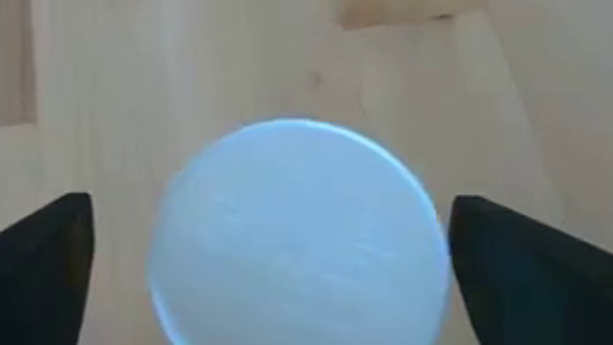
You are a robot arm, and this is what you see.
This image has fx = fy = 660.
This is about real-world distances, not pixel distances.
what is distance between the point at (441, 205) and the point at (240, 45)
Approximately 7.0 centimeters.

What is the distance between the camera and the point at (540, 181)?
Approximately 18.3 centimeters.

Tell me how far it is between the point at (374, 3) and the point at (173, 25).
Approximately 5.9 centimeters.

From where this photo was taken, how far away is the point at (441, 205)?
Approximately 17.7 centimeters.

Depth estimate for the point at (173, 25), please.
Approximately 18.6 centimeters.

